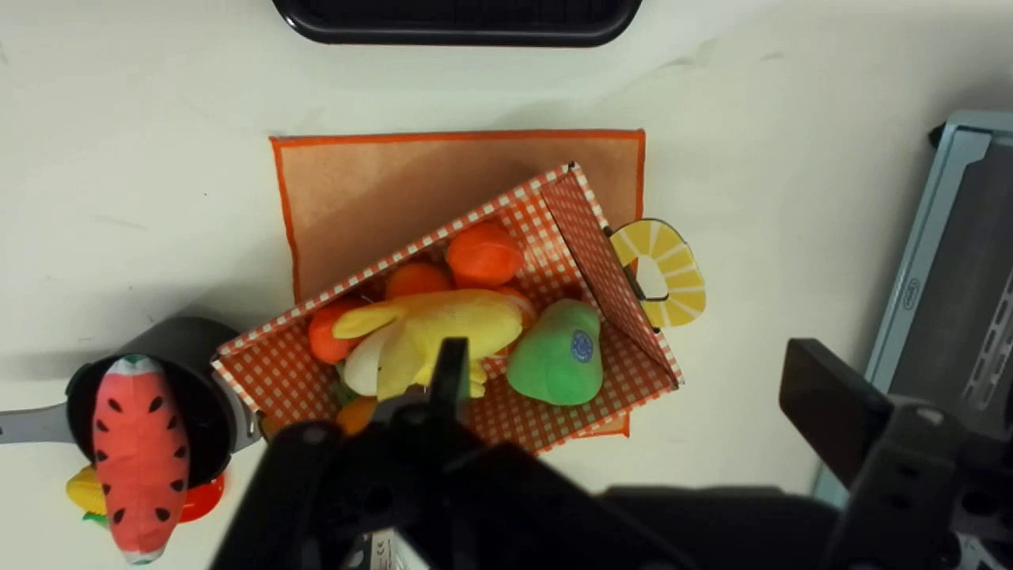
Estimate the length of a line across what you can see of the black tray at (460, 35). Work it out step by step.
Physical span ≈ 22.3 cm
Edge pixels: (288, 24), (629, 24)
Apparent span = 629 - 288 = 341 px
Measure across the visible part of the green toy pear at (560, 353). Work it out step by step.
Physical span ≈ 7.7 cm
Edge pixels: (544, 402), (579, 301)
Apparent span = √((579 - 544)² + (402 - 301)²) = 107 px
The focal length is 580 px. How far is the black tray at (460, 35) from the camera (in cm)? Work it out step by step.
Depth = focal length · physical span / apparent span = 580 · 22.3 / 341 = 37.9 cm
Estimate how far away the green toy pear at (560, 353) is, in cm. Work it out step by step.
Depth = focal length · physical span / apparent span = 580 · 7.7 / 107 = 41.7 cm
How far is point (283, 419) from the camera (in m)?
0.402
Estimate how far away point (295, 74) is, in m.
0.411
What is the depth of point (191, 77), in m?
0.407
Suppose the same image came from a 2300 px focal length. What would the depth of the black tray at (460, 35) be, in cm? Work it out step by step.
Depth = focal length · physical span / apparent span = 2300 · 22.3 / 341 = 150.4 cm
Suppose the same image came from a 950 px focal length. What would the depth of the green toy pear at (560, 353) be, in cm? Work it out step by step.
Depth = focal length · physical span / apparent span = 950 · 7.7 / 107 = 68.4 cm
